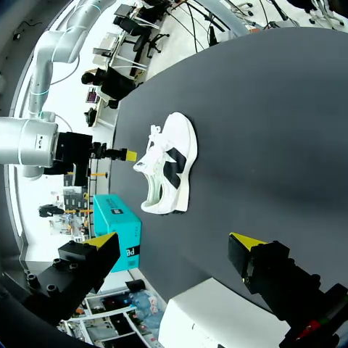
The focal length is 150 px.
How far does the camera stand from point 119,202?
816mm

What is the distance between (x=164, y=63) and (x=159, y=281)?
2728 millimetres

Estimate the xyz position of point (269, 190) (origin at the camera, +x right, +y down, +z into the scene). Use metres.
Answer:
(0.182, 0.030, 0.251)

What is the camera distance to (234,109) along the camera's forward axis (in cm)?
31.6

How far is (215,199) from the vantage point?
1.165 feet

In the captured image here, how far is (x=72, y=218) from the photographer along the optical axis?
2.871m

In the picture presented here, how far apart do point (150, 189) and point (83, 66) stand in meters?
3.590

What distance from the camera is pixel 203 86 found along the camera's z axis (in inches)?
15.50

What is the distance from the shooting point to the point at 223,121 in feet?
1.120

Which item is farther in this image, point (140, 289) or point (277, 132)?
point (140, 289)

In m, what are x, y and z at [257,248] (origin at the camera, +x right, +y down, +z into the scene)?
(0.045, 0.039, 0.066)

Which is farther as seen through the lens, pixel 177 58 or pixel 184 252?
pixel 177 58

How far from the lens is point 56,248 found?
2.543 meters

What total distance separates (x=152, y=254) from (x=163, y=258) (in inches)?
3.29

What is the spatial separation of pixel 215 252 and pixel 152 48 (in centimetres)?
365.6

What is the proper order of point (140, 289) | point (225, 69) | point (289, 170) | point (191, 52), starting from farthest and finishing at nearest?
point (140, 289), point (191, 52), point (225, 69), point (289, 170)

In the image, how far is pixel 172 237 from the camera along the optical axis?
475 mm
